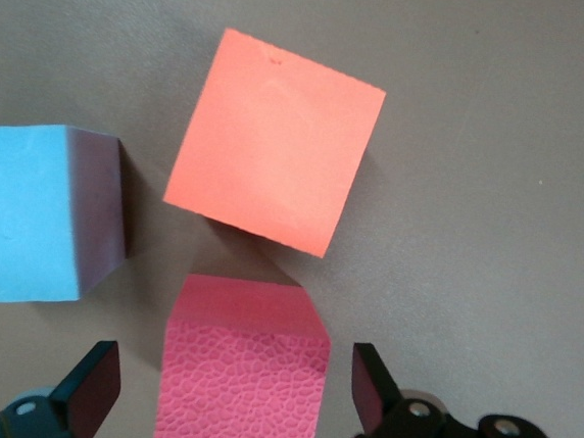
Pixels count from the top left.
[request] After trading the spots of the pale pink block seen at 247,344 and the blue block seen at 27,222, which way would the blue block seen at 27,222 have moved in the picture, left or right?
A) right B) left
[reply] A) right
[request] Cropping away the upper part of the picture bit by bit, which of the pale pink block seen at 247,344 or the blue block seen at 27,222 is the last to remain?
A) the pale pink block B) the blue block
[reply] A) the pale pink block
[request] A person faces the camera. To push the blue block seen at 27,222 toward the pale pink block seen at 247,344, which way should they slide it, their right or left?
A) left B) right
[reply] A) left
